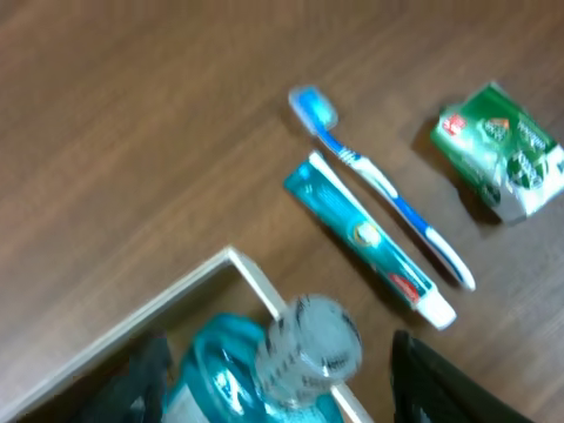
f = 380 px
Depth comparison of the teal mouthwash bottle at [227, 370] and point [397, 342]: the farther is the teal mouthwash bottle at [227, 370].
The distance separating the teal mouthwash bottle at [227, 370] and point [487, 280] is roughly 19.6 cm.
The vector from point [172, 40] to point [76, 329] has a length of 23.9 cm.
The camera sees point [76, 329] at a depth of 27.3 cm.
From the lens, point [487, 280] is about 26.3 cm away.
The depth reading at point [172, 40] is 31.7 cm.
